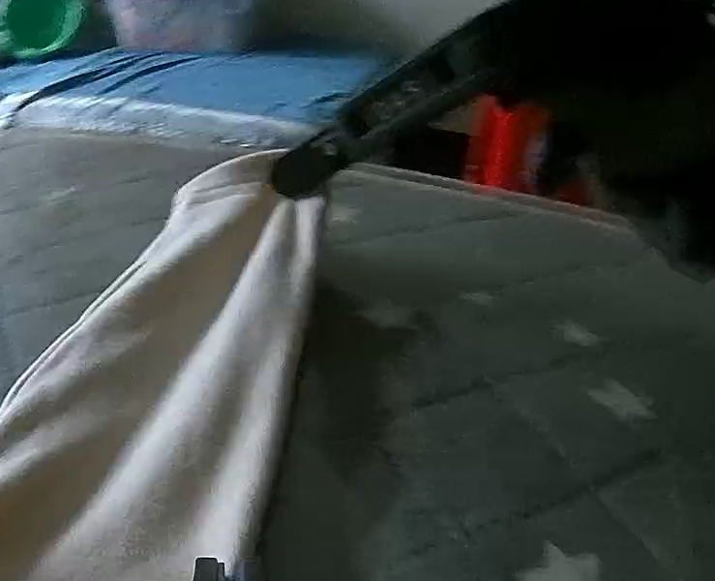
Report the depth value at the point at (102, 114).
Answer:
About 1457 millimetres.
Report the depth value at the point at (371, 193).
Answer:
About 368 millimetres.
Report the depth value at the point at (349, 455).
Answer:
About 209 millimetres.
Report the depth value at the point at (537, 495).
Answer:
About 200 millimetres.
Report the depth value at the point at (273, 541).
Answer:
About 179 millimetres.
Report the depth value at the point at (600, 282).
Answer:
About 308 millimetres.
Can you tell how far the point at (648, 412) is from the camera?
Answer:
About 236 millimetres.
